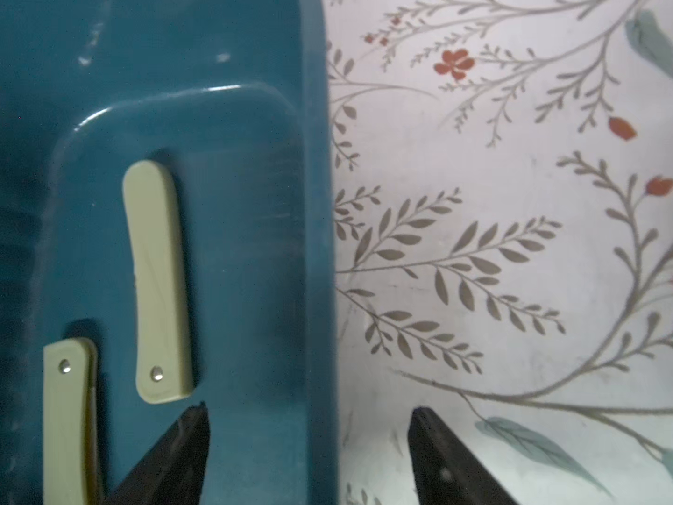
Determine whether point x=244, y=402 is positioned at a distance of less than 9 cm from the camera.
No.
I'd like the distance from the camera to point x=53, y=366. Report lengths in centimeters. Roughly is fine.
Approximately 12 cm.
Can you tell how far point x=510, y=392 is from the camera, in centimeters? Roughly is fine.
Approximately 12 cm.
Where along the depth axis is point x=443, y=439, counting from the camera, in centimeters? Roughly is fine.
Approximately 8 cm.
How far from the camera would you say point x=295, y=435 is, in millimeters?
Approximately 121 mm.
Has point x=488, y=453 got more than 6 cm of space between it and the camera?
Yes.
